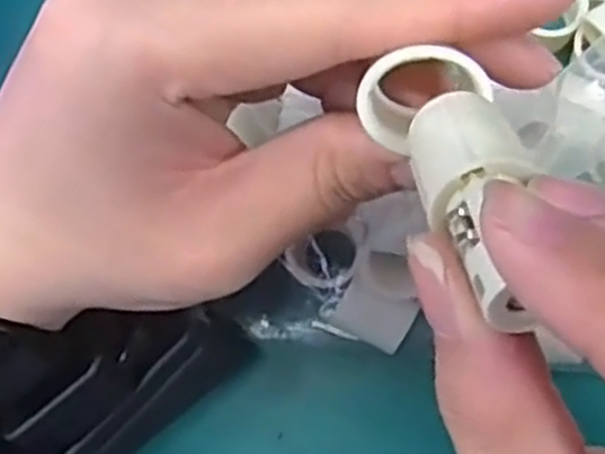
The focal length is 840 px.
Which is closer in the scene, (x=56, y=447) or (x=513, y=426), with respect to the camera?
(x=513, y=426)

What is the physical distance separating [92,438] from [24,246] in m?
0.069

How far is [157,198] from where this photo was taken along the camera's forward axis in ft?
0.565

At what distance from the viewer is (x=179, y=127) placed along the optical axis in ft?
0.541

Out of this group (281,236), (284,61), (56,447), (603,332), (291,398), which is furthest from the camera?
(291,398)

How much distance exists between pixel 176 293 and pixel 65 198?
31mm

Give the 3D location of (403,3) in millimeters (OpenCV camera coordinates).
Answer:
(18, -41, 151)

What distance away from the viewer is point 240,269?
0.182m

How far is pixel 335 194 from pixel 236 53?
38 millimetres

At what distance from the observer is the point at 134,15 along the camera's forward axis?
0.494 feet

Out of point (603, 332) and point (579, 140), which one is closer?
point (603, 332)

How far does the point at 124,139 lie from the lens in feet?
0.531

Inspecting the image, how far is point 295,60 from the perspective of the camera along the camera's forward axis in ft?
0.512

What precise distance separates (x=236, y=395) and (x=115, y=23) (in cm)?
15.1

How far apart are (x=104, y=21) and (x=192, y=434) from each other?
0.514 ft

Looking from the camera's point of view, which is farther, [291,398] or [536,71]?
[291,398]

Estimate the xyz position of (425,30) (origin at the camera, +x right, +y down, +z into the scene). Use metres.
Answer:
(0.023, -0.036, 0.153)

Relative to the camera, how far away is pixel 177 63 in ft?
0.503

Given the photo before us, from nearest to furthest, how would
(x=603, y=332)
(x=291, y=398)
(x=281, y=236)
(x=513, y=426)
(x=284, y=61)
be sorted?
(x=603, y=332), (x=513, y=426), (x=284, y=61), (x=281, y=236), (x=291, y=398)

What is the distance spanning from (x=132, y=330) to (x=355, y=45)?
0.109 m

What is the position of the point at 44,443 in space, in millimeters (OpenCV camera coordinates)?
(-66, 55, 227)

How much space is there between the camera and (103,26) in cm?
15.2

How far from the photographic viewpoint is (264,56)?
0.156m
